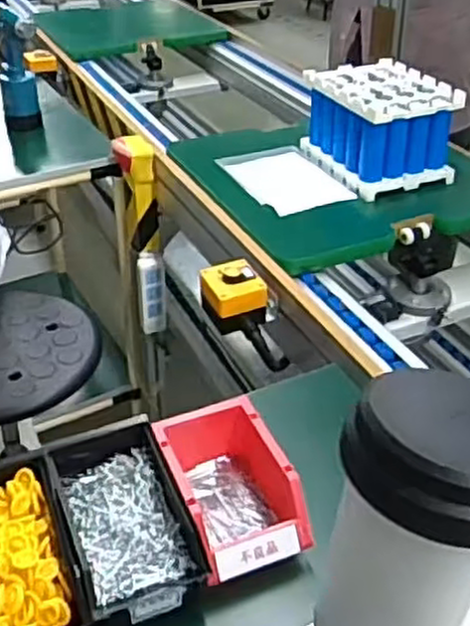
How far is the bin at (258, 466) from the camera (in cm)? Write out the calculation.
Opposite edges: (205, 406), (265, 567)
Physical span ≈ 16.7 cm
Apparent span = √((265 − 205)² + (567 − 406)²) = 172 px
Focal length ≈ 750 px
Distance = focal length × physical span ÷ apparent span = 750 × 16.7 ÷ 172 = 72.8 cm
